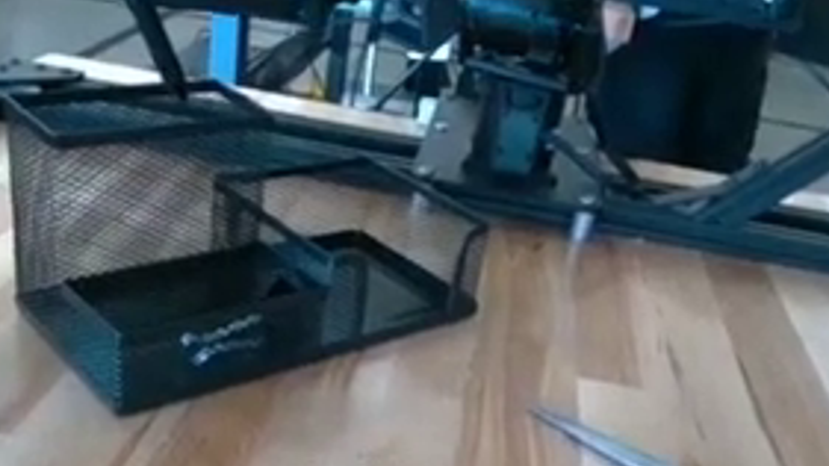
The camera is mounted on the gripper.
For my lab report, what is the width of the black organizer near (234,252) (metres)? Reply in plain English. Something like 0.128 m.
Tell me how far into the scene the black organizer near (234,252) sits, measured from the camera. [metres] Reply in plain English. About 0.459 m from the camera.
